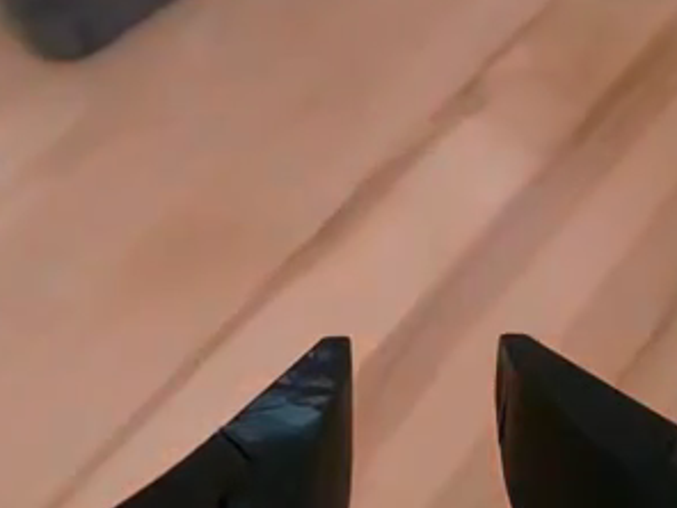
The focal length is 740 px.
Tell me the distance between the spot at pixel (133,211) and the spot at pixel (408,83). (Unit: cm) Tell me briefly. 12.8 centimeters or so.
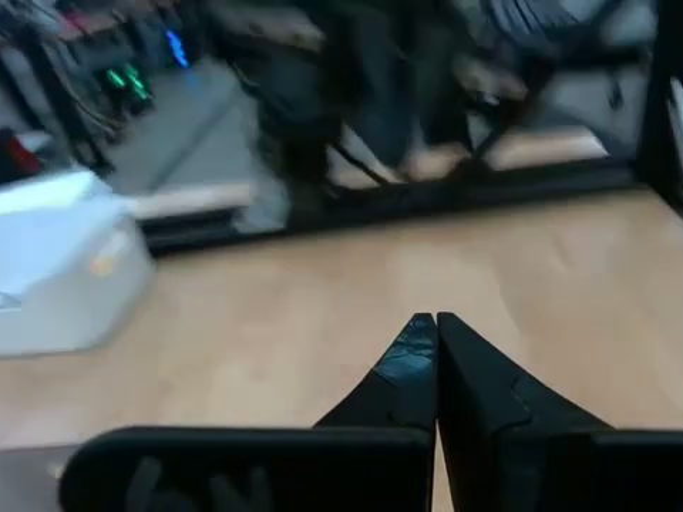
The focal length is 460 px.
Tell me the distance between the spot at pixel (130,93) and the spot at pixel (477,413). (Unit: cm) Tell me briefly. 446.2 centimeters or so.
